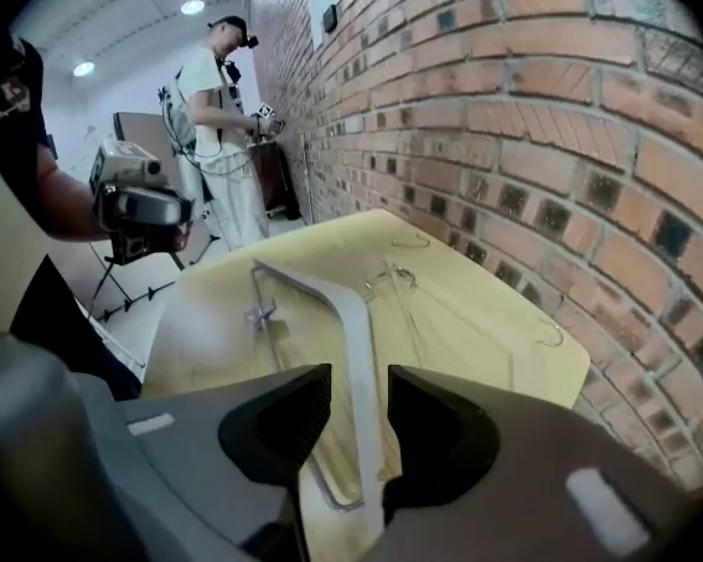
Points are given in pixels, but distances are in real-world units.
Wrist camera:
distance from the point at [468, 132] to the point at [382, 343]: 357 millimetres
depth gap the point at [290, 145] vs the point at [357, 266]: 1258 millimetres
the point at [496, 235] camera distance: 264 millimetres
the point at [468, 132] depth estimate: 227 millimetres
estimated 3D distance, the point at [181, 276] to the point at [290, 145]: 1837 millimetres
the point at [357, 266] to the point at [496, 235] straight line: 254 millimetres
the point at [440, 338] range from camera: 221 millimetres
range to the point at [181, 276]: 387 millimetres
